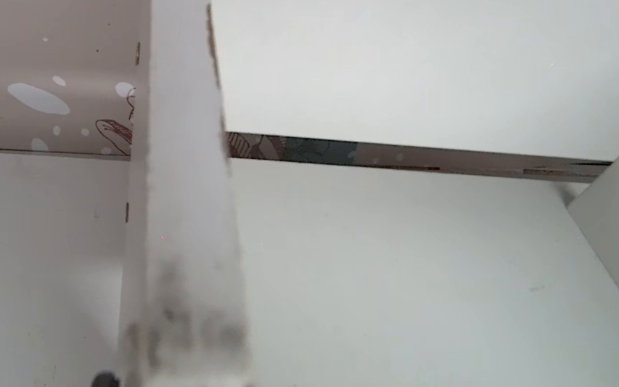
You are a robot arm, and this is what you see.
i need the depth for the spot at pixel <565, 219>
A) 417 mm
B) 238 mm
B)
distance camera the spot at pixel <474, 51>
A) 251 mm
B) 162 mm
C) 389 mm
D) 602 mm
B)
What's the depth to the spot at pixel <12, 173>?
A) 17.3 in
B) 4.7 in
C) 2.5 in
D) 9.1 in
A)
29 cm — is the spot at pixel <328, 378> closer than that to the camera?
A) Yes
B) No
A)
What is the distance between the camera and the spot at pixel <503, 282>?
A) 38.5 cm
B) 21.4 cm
B)
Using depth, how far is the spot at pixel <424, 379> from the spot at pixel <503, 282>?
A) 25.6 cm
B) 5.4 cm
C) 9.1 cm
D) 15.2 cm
B)
